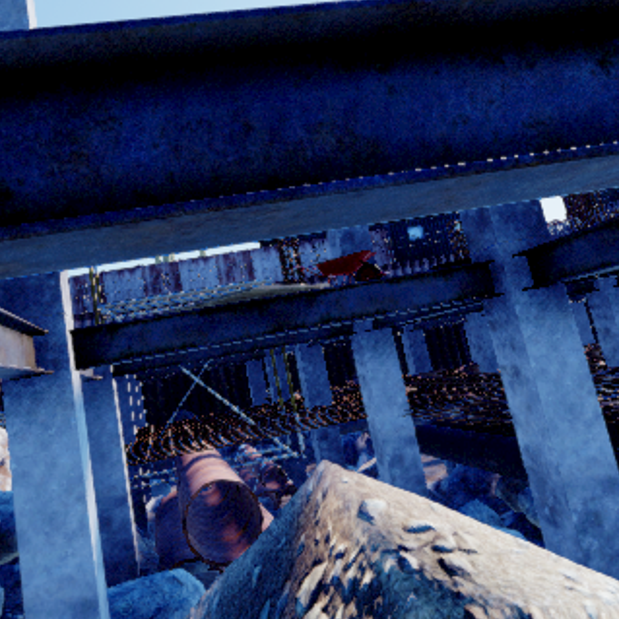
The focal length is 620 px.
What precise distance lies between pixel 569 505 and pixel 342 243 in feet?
20.5

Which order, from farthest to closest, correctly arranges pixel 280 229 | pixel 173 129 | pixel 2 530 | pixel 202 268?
pixel 202 268 > pixel 2 530 > pixel 280 229 > pixel 173 129

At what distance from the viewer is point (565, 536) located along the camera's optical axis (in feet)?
21.8

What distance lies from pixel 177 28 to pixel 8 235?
0.49m

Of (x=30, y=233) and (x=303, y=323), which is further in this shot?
(x=303, y=323)

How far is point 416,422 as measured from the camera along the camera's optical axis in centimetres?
2593

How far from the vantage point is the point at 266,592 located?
340cm

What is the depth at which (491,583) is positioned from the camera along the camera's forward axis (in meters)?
2.65

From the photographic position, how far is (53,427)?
5.44 metres

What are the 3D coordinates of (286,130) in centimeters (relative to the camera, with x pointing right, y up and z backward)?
(-5, 37, -126)

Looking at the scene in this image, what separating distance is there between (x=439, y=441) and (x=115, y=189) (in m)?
13.7

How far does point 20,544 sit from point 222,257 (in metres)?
28.6

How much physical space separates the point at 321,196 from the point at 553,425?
6060mm

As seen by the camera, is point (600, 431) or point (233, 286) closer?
point (600, 431)

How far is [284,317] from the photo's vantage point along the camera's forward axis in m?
6.33

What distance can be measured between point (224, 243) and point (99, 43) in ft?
1.59

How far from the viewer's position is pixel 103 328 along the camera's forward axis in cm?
589

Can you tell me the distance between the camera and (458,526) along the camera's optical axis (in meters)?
2.98

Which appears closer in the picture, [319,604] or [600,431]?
[319,604]

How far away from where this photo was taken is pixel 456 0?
121 centimetres

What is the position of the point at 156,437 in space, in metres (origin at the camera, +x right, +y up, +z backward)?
(-3.82, -3.05, -15.29)

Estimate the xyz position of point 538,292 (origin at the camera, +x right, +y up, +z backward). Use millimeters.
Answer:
(2299, 230, -6705)

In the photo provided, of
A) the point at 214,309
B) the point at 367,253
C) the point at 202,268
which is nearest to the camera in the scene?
the point at 214,309
